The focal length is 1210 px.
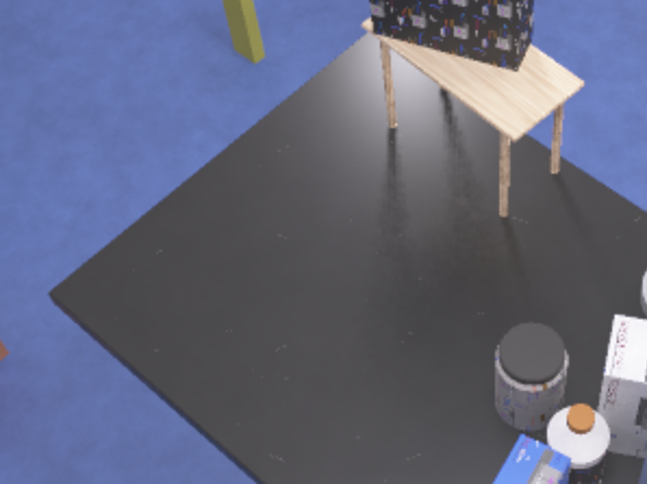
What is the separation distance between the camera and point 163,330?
1.561 m

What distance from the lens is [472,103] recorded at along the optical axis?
1466 millimetres

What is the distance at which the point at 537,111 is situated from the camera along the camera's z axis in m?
1.448

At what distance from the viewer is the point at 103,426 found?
255.5cm

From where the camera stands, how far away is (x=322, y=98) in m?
1.750

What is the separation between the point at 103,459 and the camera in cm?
251.3

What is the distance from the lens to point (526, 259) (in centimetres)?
156.0

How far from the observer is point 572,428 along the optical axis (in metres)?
1.270
